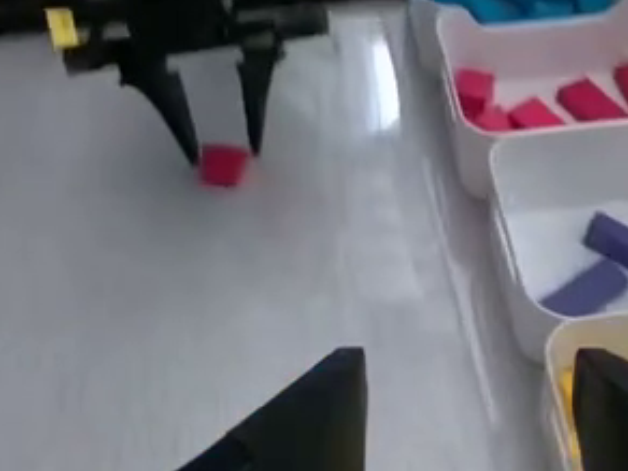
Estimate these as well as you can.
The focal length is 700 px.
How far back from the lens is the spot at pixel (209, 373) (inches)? around 18.2 in
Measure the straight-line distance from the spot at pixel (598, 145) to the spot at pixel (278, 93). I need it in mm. around 282 mm
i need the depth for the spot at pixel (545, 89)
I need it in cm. around 58.0 cm
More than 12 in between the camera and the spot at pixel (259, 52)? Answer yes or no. yes
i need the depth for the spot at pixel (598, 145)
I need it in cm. around 45.0 cm
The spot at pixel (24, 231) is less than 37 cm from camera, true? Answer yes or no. no
